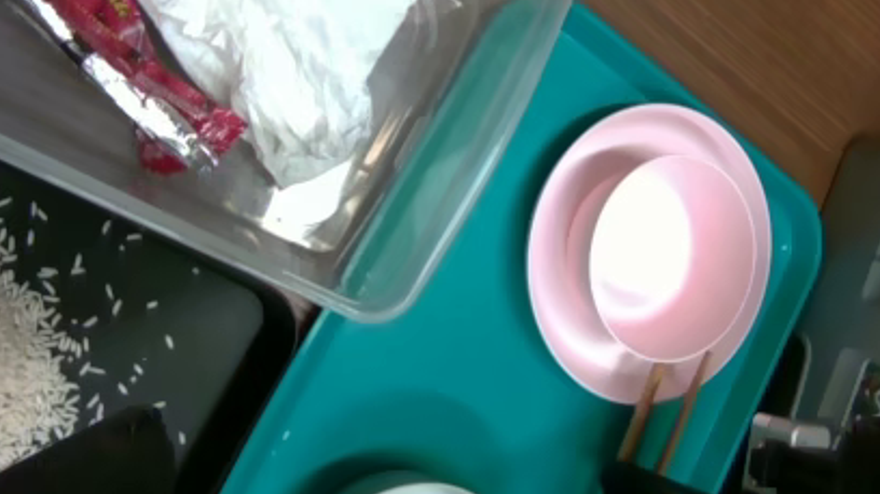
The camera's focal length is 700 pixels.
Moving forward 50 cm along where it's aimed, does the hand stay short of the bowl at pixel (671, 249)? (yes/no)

No

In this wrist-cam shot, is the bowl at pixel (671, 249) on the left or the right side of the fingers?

right

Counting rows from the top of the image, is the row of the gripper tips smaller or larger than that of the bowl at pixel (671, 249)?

Larger

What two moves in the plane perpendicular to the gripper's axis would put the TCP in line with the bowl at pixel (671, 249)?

Right 10.6 cm; down 16.1 cm

